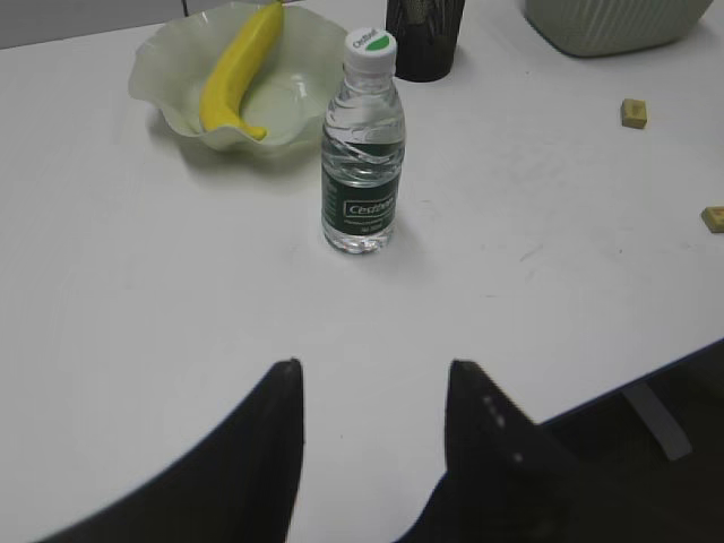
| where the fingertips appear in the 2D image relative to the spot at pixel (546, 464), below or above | above |
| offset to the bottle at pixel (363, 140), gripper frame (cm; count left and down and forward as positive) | (0.3, -1.0, 25.5) |
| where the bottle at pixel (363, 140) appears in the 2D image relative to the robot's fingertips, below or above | above |
